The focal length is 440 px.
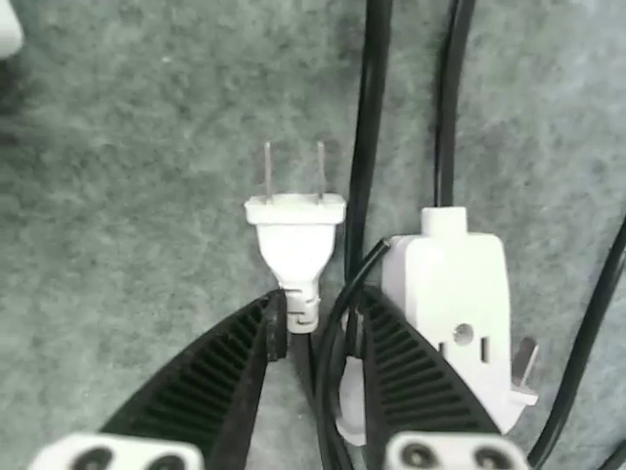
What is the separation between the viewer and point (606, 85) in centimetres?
13.0

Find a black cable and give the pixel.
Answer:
(337, 332)

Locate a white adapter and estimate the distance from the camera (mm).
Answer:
[455, 293], 116 mm

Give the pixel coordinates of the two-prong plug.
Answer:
(293, 230)

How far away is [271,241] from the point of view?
115mm

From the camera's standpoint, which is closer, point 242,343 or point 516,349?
point 242,343

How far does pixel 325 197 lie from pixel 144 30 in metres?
0.058

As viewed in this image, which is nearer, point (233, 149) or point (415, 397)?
point (415, 397)

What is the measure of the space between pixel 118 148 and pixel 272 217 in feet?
0.135

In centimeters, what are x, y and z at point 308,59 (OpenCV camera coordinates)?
(-0.4, -4.4, 11.1)

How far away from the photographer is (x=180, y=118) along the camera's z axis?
110 mm

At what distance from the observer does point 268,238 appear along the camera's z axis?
115mm

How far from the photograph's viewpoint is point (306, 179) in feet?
0.396

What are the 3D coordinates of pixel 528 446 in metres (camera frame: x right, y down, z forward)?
(0.079, 0.081, 0.170)

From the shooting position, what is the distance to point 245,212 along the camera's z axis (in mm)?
120

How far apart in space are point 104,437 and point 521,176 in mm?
125

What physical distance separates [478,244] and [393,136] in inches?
1.47

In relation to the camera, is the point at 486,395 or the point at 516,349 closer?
the point at 486,395

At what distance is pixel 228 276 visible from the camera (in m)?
0.125

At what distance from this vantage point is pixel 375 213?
5.06 inches
